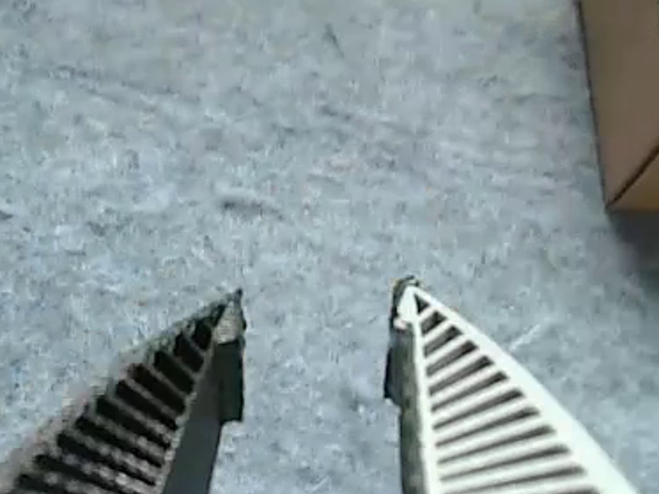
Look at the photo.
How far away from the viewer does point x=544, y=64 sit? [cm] 25.3
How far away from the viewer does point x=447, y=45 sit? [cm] 25.5
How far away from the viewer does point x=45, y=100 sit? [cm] 23.8
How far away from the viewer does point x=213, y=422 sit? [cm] 11.6
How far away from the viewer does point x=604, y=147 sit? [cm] 23.1
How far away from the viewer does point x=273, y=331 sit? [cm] 20.8
